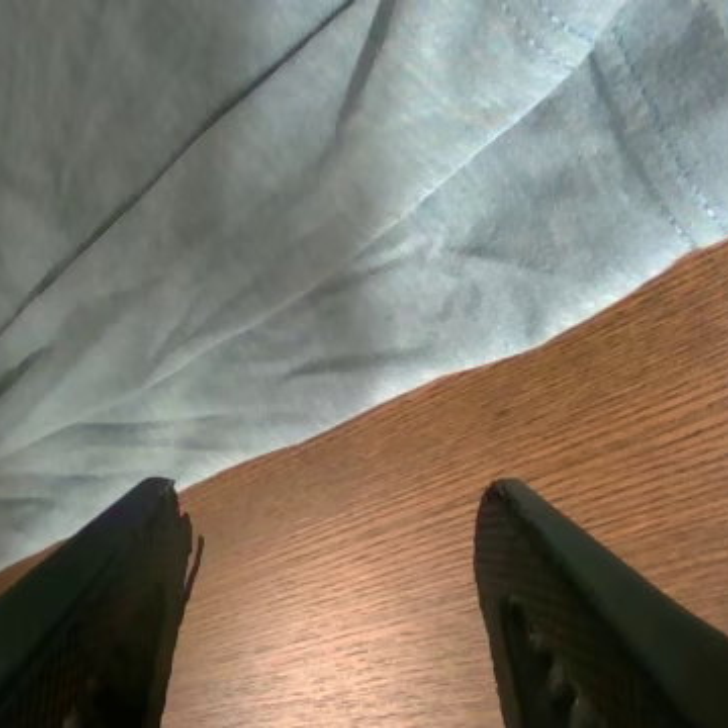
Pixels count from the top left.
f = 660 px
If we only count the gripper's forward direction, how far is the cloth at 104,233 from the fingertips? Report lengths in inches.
Roughly 5.2 in.

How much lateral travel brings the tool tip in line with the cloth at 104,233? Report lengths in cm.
For the cloth at 104,233: 7.2 cm to the left.

